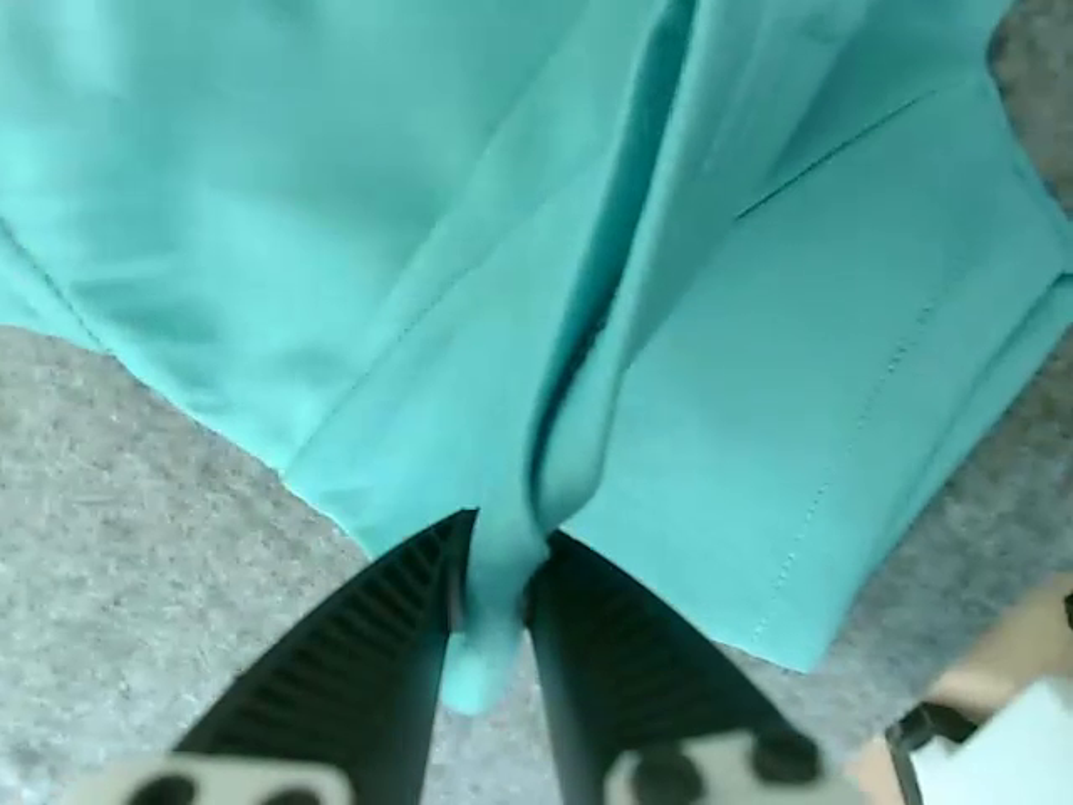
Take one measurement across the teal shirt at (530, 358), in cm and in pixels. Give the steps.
Physical span ≈ 20.1 cm
Edge pixels: (116, 358), (1043, 358)
Apparent span = 1043 - 116 = 927 px
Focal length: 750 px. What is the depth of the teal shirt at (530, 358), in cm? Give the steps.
Distance from the camera = focal length * physical span / apparent span = 750 * 20.1 / 927 = 16.3 cm
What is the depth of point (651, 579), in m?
0.188
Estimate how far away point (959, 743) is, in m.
0.184
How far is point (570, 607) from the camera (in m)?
0.110
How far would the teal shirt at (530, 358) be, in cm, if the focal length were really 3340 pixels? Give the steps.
Distance from the camera = focal length * physical span / apparent span = 3340 * 20.1 / 927 = 72.4 cm
